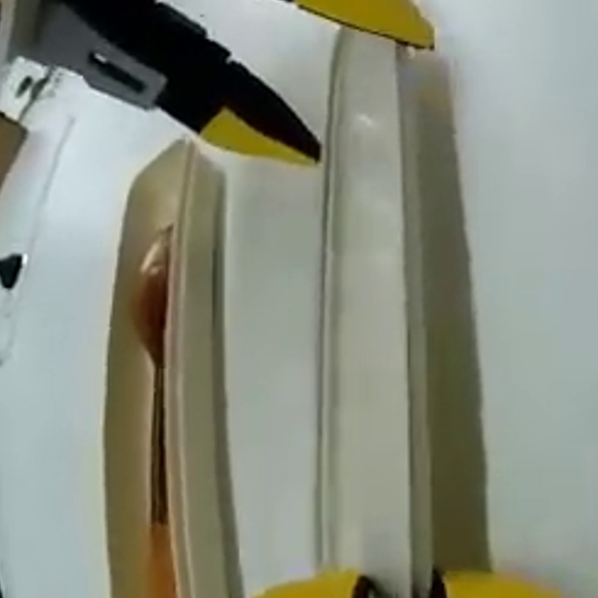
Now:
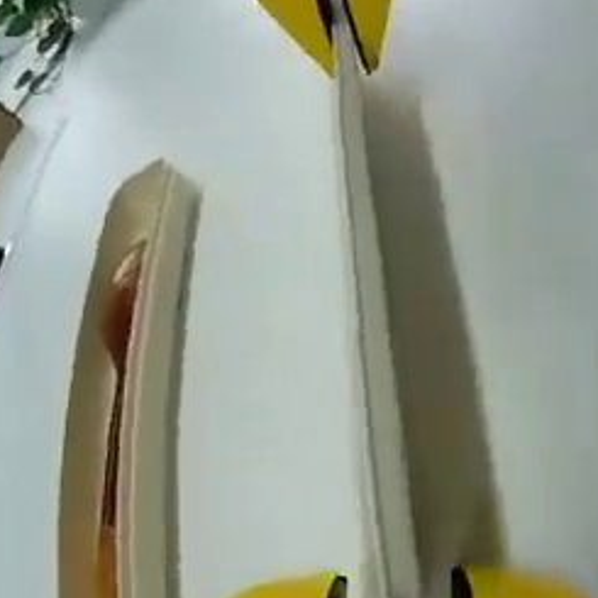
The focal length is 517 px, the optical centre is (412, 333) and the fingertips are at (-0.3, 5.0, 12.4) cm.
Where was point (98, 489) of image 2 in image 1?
[146, 489]
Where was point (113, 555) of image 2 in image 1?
[168, 557]
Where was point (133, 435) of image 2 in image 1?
[178, 430]
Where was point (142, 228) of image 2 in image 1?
[167, 213]
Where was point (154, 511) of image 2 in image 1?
[209, 507]
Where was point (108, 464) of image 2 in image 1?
[154, 462]
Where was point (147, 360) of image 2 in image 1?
[186, 351]
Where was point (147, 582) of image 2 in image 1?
[206, 582]
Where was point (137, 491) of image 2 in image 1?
[188, 488]
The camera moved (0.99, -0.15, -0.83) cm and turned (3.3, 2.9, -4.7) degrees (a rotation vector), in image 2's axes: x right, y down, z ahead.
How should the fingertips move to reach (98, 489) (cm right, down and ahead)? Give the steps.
Same point in image 1: (146, 489)
Lens distortion: too large to triangulate
Depth ≈ 18.0 cm
Right of the camera ≈ -13.1 cm
Down from the camera ≈ 6.5 cm
Offset = (right, down, depth) - fingertips = (-13.1, 6.5, 18.0) - (-0.3, 5.0, 12.4) = (-12.8, 1.5, 5.6) cm
Between the fingers? no
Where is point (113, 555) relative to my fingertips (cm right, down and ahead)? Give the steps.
Same point in image 1: (168, 557)
Lens distortion: too large to triangulate
Depth ≈ 16.4 cm
Right of the camera ≈ -11.7 cm
Down from the camera ≈ 8.7 cm
Offset = (right, down, depth) - fingertips = (-11.7, 8.7, 16.4) - (-0.3, 5.0, 12.4) = (-11.4, 3.7, 4.0) cm
Between the fingers? no
